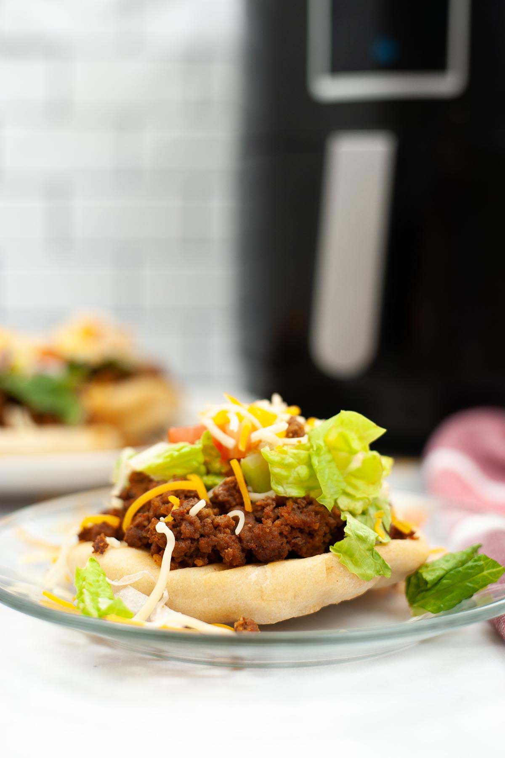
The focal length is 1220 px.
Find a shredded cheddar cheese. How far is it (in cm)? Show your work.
Location: (152, 495)
Opposite edges: (123, 519), (191, 481)
Size in pixels = √((191 - 123)² + (519 - 481)²) = 78 px
Physical size ≈ 3.0 cm
Distance = focal length · physical size / size in pixels = 1220 · 3.0 / 78 = 46.9 cm
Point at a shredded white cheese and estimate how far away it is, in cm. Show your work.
Location: (161, 576)
Opposite edges: (145, 620), (170, 530)
Size in pixels = √((170 - 145)² + (620 - 530)²) = 93 px
Physical size ≈ 3.3 cm
Distance = focal length · physical size / size in pixels = 1220 · 3.3 / 93 = 43.3 cm
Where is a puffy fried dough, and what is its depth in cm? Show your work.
Location: (256, 583)
Opposite edges: (71, 571), (423, 561)
Size in pixels = √((423 - 71)² + (571 - 561)²) = 352 px
Physical size ≈ 12.8 cm
Distance = focal length · physical size / size in pixels = 1220 · 12.8 / 352 = 44.4 cm
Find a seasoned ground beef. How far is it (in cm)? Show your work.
Location: (218, 528)
Opposite edges: (86, 528), (413, 535)
Size in pixels = √((413 - 86)² + (535 - 528)²) = 327 px
Physical size ≈ 12.2 cm
Distance = focal length · physical size / size in pixels = 1220 · 12.2 / 327 = 45.5 cm
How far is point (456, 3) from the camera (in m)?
0.67
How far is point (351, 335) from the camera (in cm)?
72.2
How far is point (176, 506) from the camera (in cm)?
45.8
